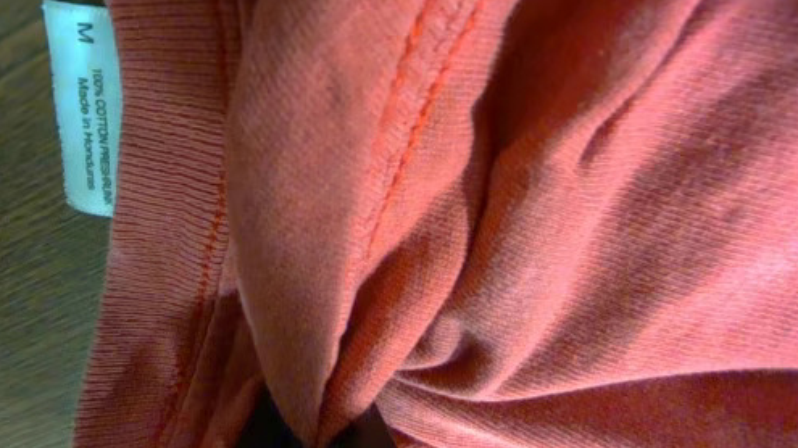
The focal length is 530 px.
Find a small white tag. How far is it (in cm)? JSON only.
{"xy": [81, 34], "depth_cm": 7.7}
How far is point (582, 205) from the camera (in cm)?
8.0
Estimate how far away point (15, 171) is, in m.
0.087
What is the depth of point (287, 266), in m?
0.078
